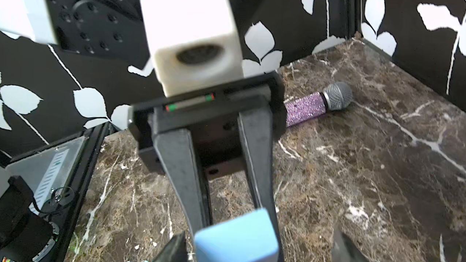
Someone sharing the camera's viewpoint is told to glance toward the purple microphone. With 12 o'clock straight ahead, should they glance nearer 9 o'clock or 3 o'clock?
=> 3 o'clock
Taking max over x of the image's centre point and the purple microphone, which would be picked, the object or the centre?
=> the object
